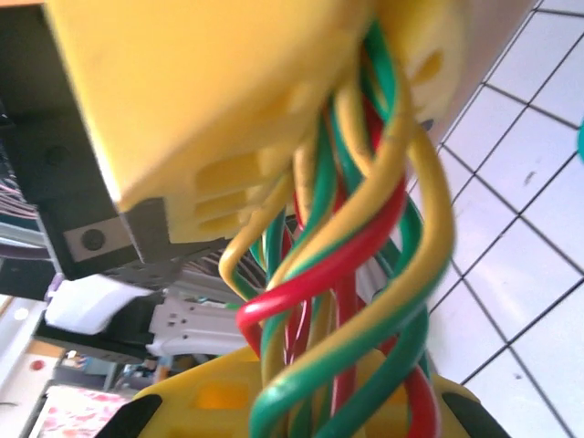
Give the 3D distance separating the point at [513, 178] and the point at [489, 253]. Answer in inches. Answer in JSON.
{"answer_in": 3.6}
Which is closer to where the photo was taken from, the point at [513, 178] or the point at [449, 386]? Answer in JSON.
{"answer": "point at [449, 386]"}
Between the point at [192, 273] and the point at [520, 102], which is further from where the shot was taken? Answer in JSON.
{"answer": "point at [192, 273]"}
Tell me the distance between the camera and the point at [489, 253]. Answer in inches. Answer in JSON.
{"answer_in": 16.6}
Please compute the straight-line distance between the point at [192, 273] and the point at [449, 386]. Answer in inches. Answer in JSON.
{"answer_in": 24.6}
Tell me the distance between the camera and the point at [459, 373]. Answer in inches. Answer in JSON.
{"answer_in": 16.2}
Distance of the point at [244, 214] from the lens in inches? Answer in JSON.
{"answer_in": 2.5}
